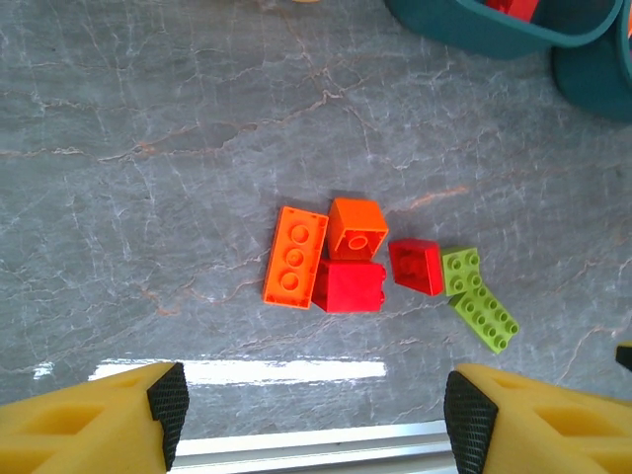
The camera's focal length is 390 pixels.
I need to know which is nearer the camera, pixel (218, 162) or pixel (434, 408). Between pixel (218, 162) and pixel (434, 408), the one closer to the camera is pixel (218, 162).
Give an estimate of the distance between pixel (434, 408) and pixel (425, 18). The segment joining pixel (434, 408) and pixel (425, 18) has a length of 29.3 cm.
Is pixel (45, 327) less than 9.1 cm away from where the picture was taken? no
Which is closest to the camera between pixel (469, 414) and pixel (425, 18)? Of pixel (469, 414) and pixel (425, 18), the camera is closer to pixel (469, 414).
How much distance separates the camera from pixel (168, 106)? The image puts pixel (168, 106) at a depth of 23.7 cm.
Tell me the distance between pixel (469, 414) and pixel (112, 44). The Euclidean distance from pixel (469, 414) to pixel (112, 44) measures 25.6 cm.
